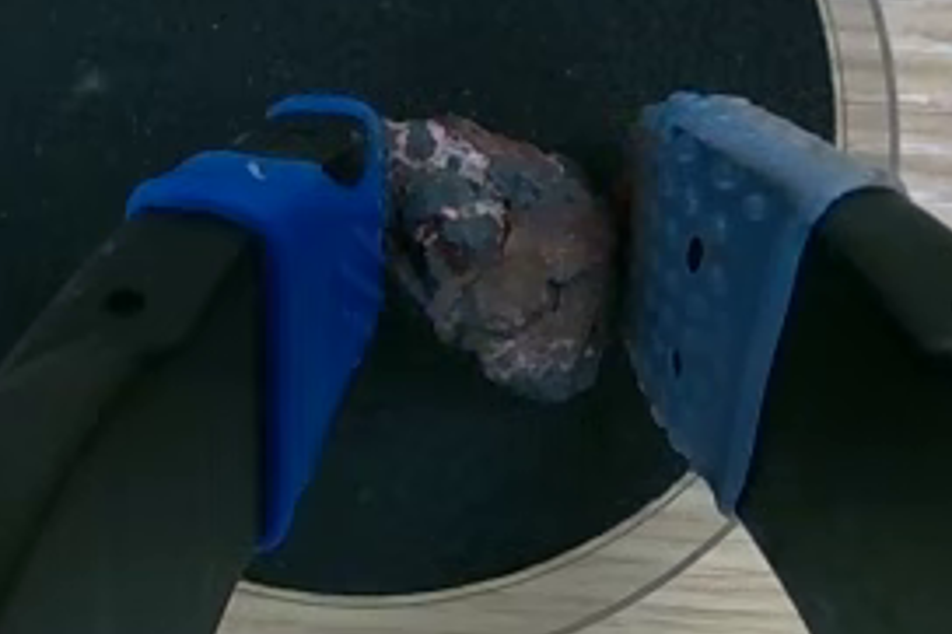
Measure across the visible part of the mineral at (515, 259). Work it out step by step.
Real span ≈ 2.4 cm
Edges: (390, 259), (610, 259)
Span in pixels = 610 - 390 = 220 px
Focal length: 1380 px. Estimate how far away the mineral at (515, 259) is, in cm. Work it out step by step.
Distance from the camera = focal length * real span / span in pixels = 1380 * 2.4 / 220 = 15.1 cm
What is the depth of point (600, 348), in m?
0.138
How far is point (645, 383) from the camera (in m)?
0.148
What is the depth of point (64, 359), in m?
0.097
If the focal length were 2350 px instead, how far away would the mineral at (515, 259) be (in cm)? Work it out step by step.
Distance from the camera = focal length * real span / span in pixels = 2350 * 2.4 / 220 = 25.6 cm
